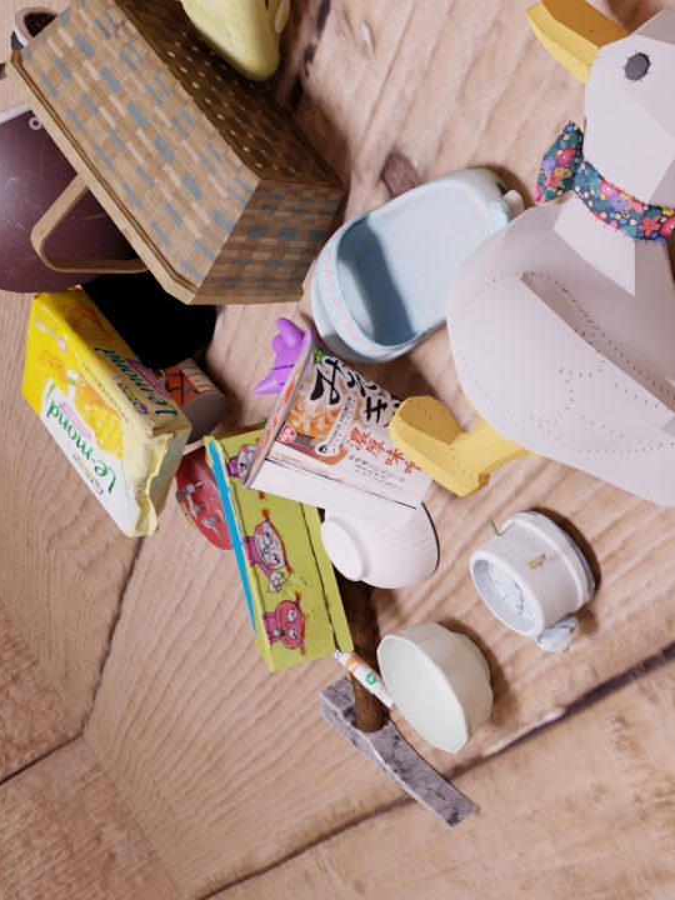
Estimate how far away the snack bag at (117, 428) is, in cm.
115.6
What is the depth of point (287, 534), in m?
1.03
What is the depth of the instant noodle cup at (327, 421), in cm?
87.0
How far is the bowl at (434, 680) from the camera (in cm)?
100.7
